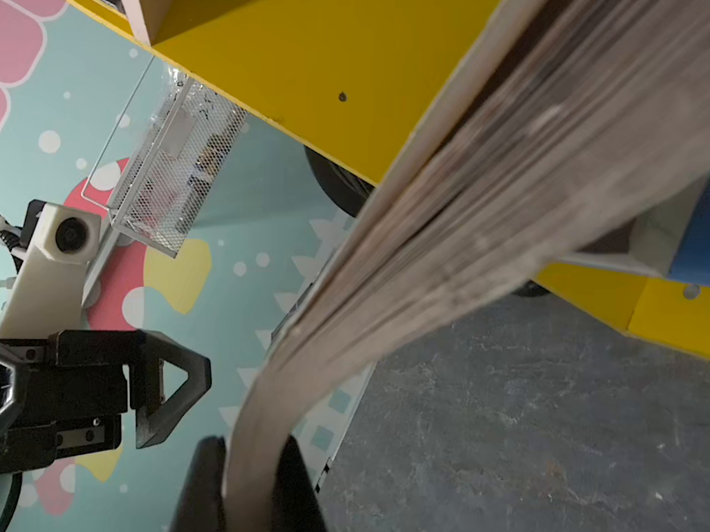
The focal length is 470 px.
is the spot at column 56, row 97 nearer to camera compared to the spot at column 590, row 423 No.
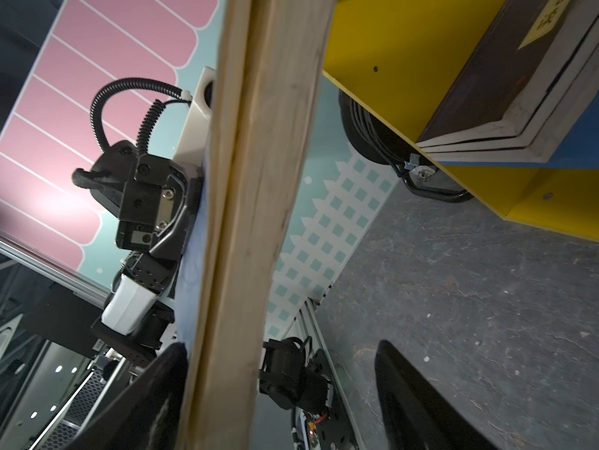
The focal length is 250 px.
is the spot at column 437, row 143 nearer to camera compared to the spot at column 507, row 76 No.
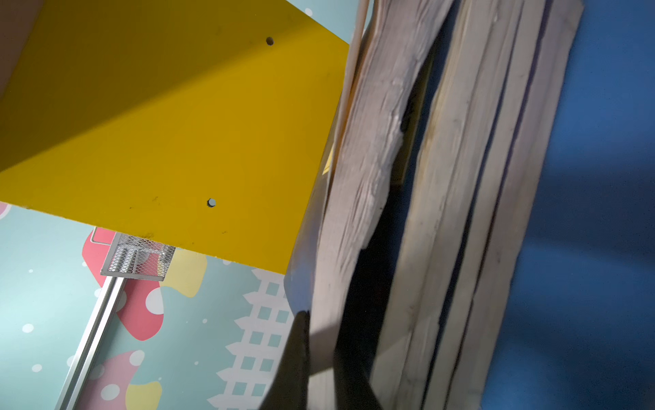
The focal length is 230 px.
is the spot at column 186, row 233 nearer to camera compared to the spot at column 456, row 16 No.
